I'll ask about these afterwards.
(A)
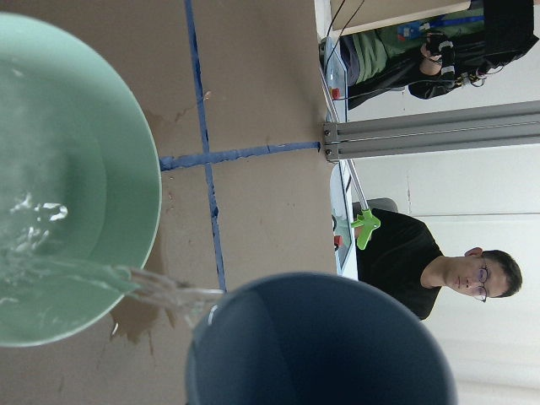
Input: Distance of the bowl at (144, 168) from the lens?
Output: Roughly 20.0 centimetres.
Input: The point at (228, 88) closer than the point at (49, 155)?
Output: No.
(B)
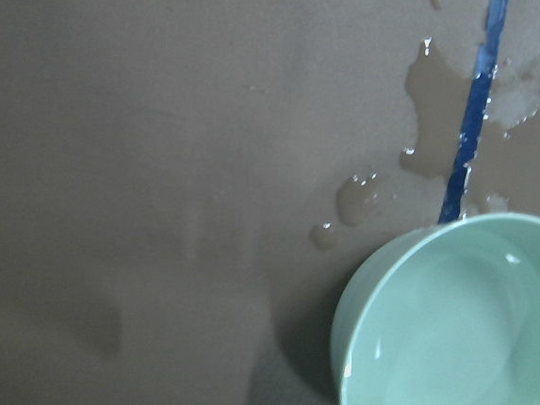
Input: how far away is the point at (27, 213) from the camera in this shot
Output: 17.0 centimetres.
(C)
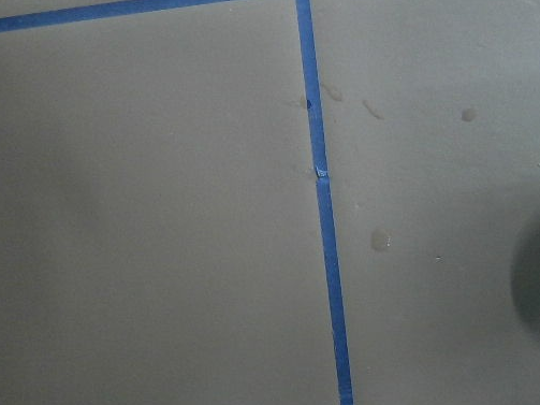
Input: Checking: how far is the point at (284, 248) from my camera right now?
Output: Looks like 35.9 centimetres.
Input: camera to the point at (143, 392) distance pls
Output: Around 37.1 centimetres.
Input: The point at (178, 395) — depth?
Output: The camera is 36.9 centimetres from the point at (178, 395).
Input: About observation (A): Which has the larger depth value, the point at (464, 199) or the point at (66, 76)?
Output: The point at (464, 199) is deeper.
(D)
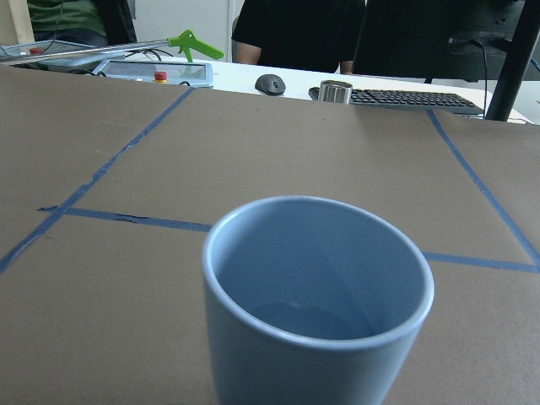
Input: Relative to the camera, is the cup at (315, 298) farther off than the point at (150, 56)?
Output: No.
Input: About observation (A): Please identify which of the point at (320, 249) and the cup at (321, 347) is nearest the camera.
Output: The cup at (321, 347), it seems.
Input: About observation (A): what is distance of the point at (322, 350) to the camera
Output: It's roughly 17.6 centimetres from the lens.
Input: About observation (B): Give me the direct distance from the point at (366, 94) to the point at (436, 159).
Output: Best guess: 4.5 centimetres.
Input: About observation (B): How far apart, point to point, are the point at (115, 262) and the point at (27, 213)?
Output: About 3.8 centimetres.
